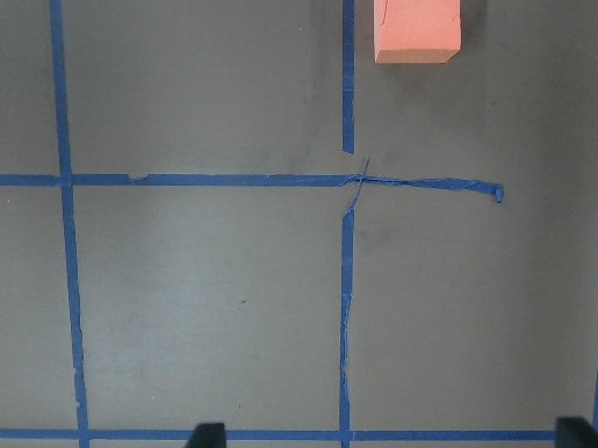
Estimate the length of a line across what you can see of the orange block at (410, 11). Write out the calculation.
Real span: about 6.2 cm
Opposite edges: (374, 11), (459, 11)
Apparent span = 459 - 374 = 85 px
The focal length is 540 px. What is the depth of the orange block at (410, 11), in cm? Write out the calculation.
Distance from the camera = focal length * real span / apparent span = 540 * 6.2 / 85 = 39.4 cm
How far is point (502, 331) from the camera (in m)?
0.49
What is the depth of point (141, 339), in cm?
48.8
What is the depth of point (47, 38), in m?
0.45
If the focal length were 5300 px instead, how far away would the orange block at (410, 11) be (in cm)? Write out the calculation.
Distance from the camera = focal length * real span / apparent span = 5300 * 6.2 / 85 = 386.6 cm
